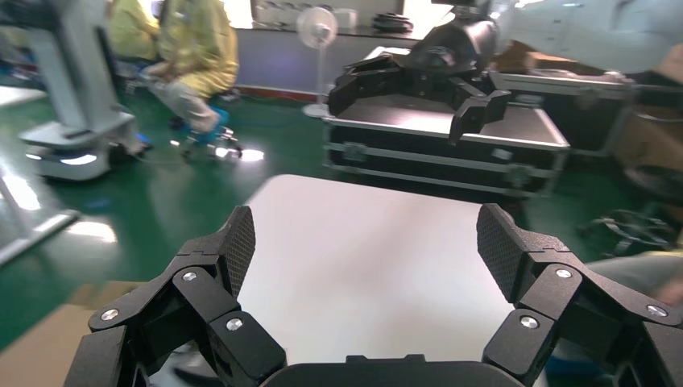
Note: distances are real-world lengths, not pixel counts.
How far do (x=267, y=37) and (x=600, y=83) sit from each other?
2.686 metres

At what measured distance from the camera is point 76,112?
6.839 feet

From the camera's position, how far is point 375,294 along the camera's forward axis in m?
0.594

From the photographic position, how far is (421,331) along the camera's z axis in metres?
0.531

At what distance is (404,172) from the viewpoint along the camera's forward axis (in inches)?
80.47

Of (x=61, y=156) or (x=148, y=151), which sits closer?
(x=61, y=156)

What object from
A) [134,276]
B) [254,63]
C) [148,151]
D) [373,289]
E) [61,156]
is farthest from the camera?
[254,63]

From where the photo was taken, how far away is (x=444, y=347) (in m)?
0.510

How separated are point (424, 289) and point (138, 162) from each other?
95.85 inches

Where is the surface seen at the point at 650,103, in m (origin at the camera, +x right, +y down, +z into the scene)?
(2.008, -0.614, 2.266)

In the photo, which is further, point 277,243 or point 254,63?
point 254,63

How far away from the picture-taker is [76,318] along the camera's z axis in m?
0.532

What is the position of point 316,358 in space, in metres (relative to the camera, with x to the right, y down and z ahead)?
(-0.037, 0.228, 0.496)

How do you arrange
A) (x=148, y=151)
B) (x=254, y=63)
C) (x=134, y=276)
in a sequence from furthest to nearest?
(x=254, y=63) → (x=148, y=151) → (x=134, y=276)

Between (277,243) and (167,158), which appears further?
(167,158)

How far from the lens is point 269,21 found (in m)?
3.314

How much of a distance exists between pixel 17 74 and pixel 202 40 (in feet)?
10.846

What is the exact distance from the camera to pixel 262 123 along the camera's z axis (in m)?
3.016

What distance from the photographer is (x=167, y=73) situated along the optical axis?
2.135 meters

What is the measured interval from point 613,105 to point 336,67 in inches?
84.78

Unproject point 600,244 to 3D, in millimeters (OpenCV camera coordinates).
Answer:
(1349, 245, 1816)

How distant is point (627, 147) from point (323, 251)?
2.537 metres

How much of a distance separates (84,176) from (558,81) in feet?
9.926
